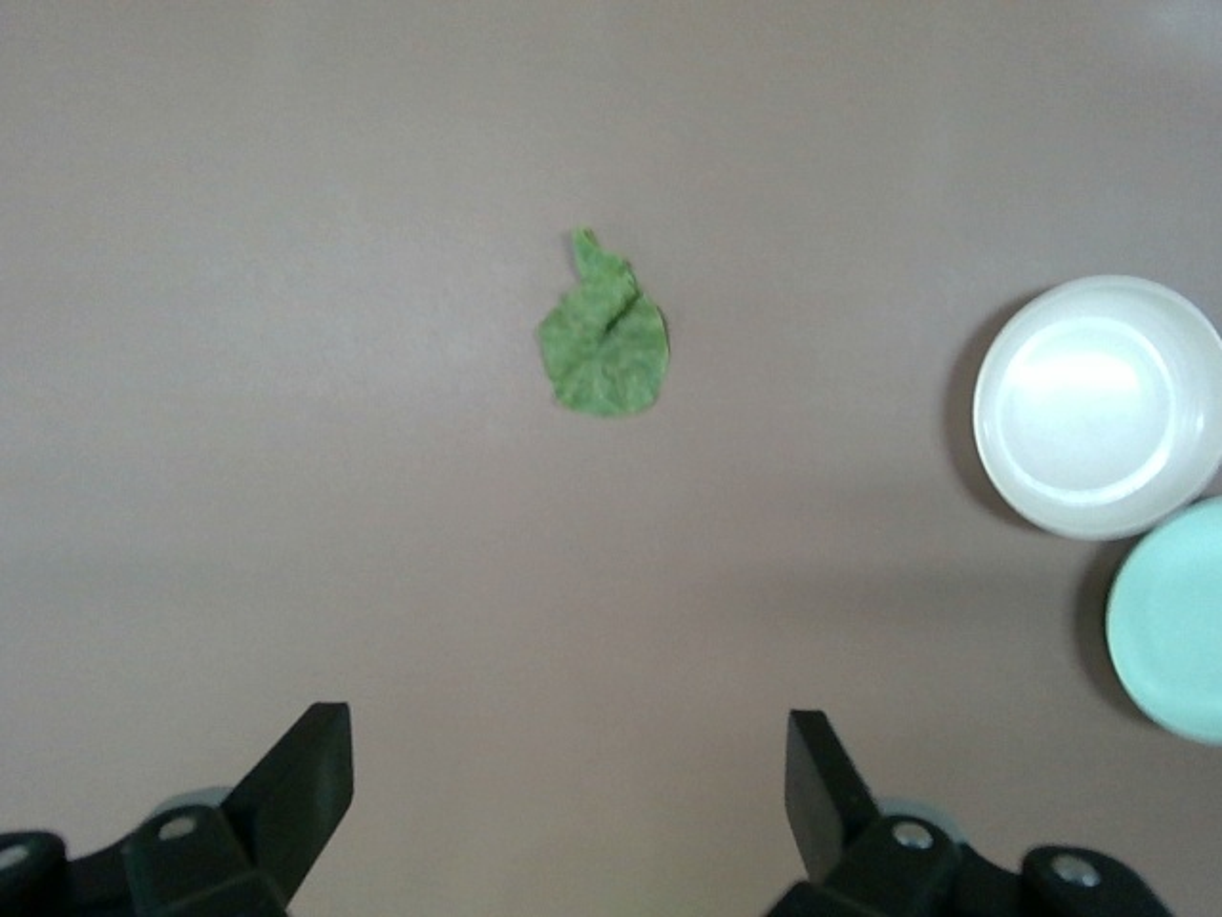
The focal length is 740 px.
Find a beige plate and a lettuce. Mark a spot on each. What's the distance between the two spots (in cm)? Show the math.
Beige plate: pixel (1098, 405), depth ≈ 57.9 cm
Lettuce: pixel (606, 344), depth ≈ 59.4 cm
Difference across the image ≈ 39.2 cm
Depth difference = 59.4 − 57.9 = 1.5 cm
Straight-line distance = √(difference across the image² + depth difference²) = √(39.2² + 1.5²) = 39.2 cm
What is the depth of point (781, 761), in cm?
63.1
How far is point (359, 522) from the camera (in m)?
0.623
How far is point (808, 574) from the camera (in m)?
0.613
